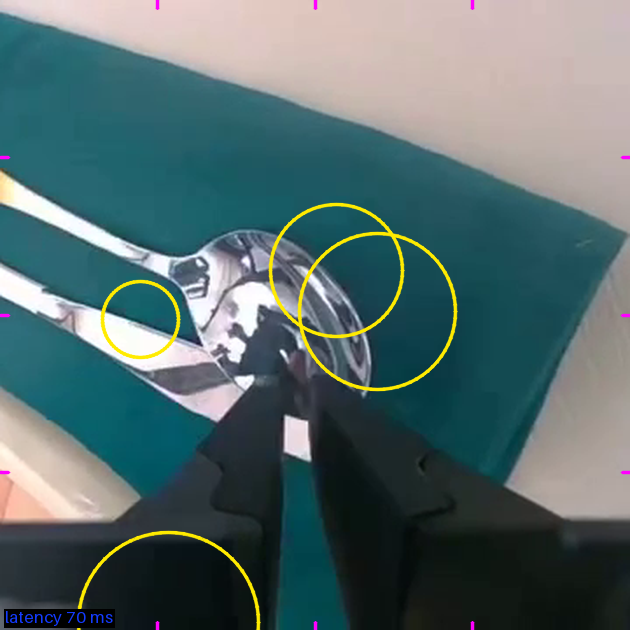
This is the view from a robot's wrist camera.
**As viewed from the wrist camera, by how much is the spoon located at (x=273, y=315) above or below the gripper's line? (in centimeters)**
0.5 up

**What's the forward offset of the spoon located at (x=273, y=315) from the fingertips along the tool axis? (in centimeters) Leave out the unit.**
3.7

